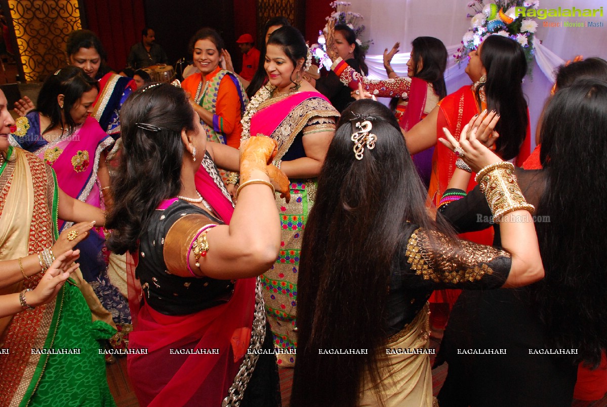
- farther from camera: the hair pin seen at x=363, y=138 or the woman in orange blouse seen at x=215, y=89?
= woman in orange blouse
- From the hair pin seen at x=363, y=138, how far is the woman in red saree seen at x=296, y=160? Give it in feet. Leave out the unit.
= 3.5
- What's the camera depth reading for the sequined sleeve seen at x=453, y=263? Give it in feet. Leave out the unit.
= 4.2
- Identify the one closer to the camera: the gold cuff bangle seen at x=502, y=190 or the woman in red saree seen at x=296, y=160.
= gold cuff bangle
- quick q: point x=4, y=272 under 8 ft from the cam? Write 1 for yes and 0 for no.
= 1
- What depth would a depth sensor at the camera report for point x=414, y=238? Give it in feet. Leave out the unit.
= 4.3
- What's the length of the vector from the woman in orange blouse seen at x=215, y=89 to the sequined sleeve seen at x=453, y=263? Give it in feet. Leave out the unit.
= 8.3
